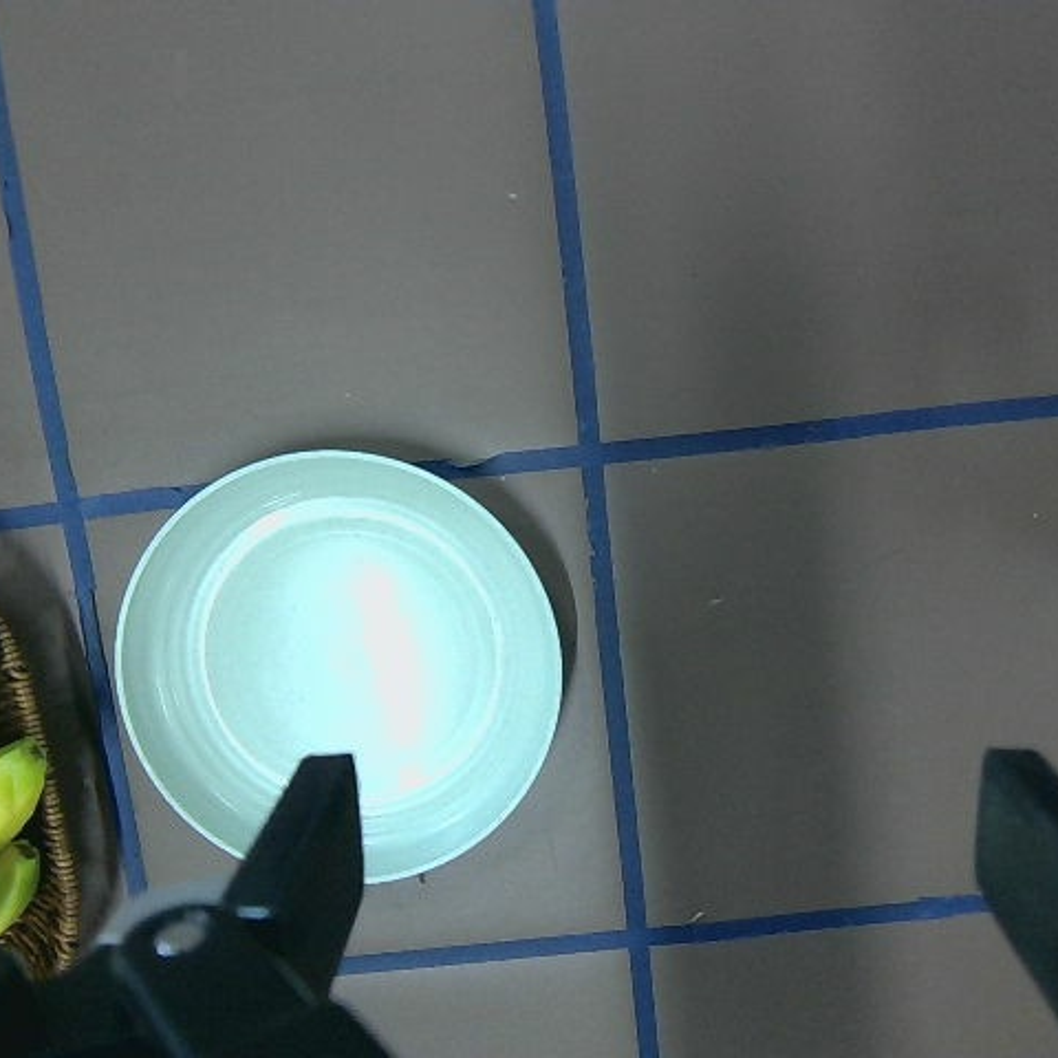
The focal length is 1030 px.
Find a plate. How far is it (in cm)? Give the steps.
Position in the image: (327, 605)
Edges: (120, 617), (558, 705)
Size in the image = sqrt((558 - 120)**2 + (705 - 617)**2) = 447 px
Physical size ~ 19.5 cm
Distance = focal length * physical size / size in the image = 1030 * 19.5 / 447 = 44.9 cm
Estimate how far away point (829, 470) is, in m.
0.46
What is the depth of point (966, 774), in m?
0.49
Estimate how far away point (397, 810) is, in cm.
47.8
